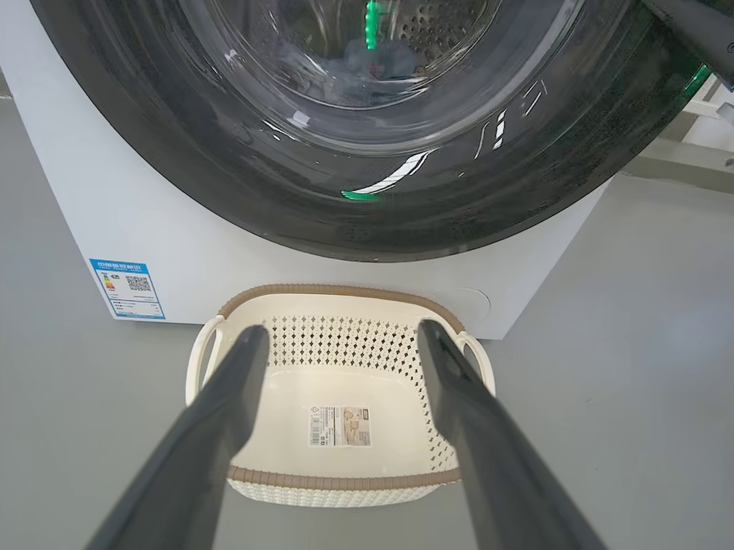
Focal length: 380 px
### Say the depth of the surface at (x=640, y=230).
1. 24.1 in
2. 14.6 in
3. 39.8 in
3. 39.8 in

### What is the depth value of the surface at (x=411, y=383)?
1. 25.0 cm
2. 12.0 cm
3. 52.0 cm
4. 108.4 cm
3. 52.0 cm

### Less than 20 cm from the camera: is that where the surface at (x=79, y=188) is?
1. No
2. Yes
1. No

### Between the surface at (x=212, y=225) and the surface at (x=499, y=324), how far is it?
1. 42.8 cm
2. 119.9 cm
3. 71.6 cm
1. 42.8 cm

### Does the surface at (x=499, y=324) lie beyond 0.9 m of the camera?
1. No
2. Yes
1. No

